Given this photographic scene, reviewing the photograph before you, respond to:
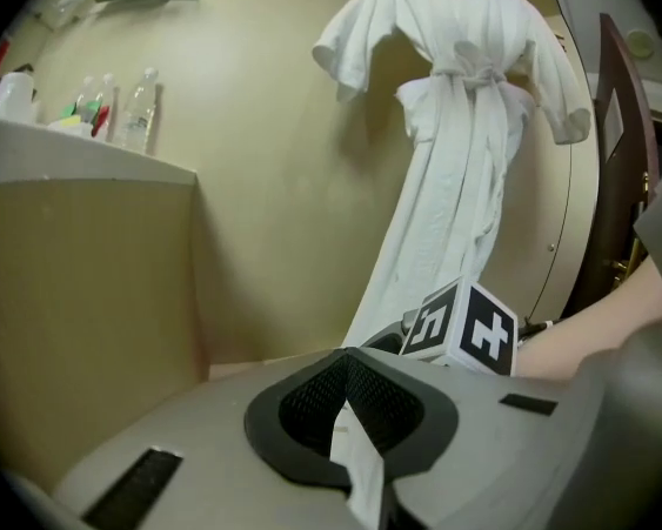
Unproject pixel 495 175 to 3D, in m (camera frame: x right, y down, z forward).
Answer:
(0.253, -0.140, 0.193)

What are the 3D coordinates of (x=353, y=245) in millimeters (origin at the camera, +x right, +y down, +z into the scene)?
(66, -60, 524)

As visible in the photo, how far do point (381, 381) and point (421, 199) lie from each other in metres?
0.255

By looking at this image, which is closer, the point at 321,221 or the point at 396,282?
the point at 396,282

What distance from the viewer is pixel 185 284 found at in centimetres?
34.2

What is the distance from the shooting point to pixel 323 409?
3.23 inches

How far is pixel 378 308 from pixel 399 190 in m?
0.411

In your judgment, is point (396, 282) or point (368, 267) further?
point (368, 267)

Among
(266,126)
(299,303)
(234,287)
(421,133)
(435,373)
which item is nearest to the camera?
(435,373)

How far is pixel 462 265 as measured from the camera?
0.225 meters

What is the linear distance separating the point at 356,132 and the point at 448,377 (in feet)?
1.771

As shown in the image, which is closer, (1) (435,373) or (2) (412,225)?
(1) (435,373)

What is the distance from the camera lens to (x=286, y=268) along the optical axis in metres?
0.469

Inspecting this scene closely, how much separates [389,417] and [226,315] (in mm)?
495

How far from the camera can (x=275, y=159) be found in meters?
0.366

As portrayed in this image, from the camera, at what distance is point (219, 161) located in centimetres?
32.1

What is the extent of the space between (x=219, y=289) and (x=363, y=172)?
1.631 ft

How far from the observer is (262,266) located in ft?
1.450

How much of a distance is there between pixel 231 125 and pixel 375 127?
14.87 inches

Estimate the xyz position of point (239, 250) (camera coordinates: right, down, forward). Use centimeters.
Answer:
(-22.1, -3.3, 40.6)

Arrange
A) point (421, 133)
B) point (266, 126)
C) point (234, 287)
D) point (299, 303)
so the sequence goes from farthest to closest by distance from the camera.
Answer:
1. point (299, 303)
2. point (234, 287)
3. point (266, 126)
4. point (421, 133)

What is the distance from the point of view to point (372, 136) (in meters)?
0.430

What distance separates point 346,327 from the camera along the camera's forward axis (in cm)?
63.2
